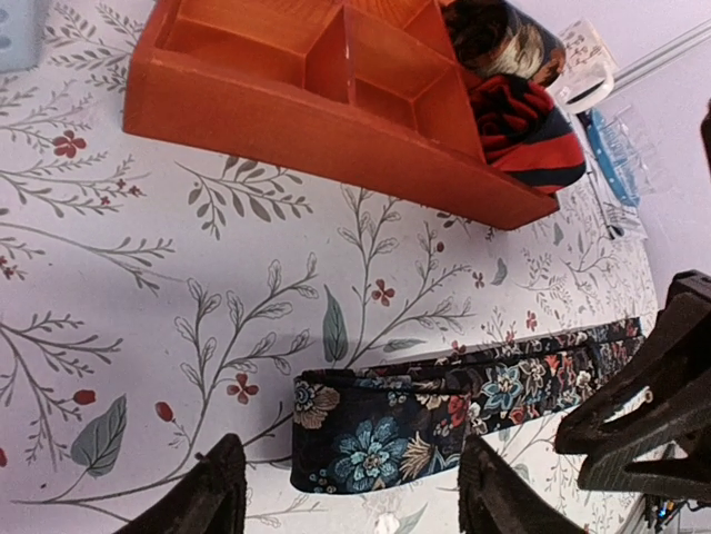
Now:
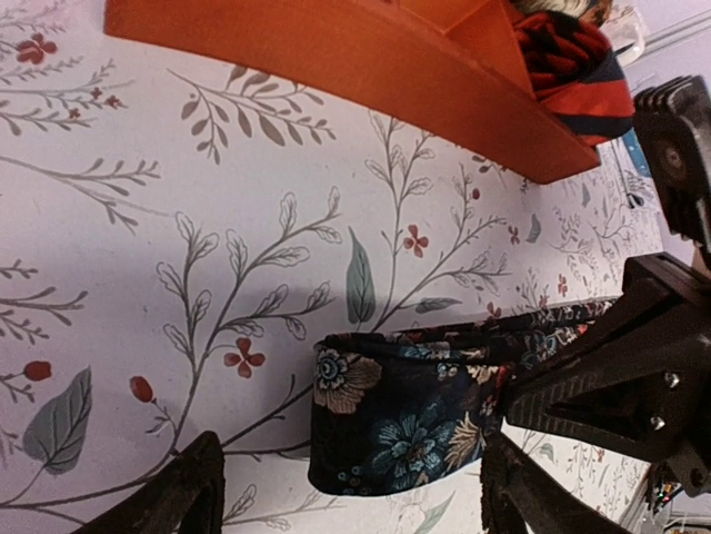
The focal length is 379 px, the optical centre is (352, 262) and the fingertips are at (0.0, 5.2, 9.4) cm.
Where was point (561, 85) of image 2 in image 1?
[511, 145]
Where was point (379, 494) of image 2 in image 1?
[342, 493]
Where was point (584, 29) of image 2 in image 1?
[533, 90]
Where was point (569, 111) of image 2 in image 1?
[521, 168]
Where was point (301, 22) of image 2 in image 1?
[278, 124]
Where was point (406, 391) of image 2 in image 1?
[361, 413]
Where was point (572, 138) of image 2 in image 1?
[526, 191]
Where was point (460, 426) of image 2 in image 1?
[412, 443]
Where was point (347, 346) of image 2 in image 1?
[315, 378]
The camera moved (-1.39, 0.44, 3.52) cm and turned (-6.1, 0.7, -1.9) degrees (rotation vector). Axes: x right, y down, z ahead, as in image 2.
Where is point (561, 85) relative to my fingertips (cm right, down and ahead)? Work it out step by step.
Match in image 1: (511, 145)
Lens distortion: too large to triangulate
Depth: about 16.3 cm
Right of the camera: about 11.0 cm
Down from the camera: about -9.2 cm
From the fingertips = (right, down, depth) - fingertips = (11.0, -9.2, 16.3) - (0.0, 5.2, 9.4) = (11.0, -14.4, 6.9) cm
Between the fingers? no
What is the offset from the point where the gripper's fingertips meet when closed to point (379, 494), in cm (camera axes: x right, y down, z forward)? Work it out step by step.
Match in image 1: (342, 493)
Lens distortion: too large to triangulate
Depth: about 9.4 cm
Right of the camera: about 0.8 cm
Down from the camera: about 6.6 cm
From the fingertips = (right, down, depth) - fingertips = (0.8, 6.6, 9.4) - (0.0, 5.2, 9.4) = (0.8, 1.4, 0.0) cm
Between the fingers? maybe
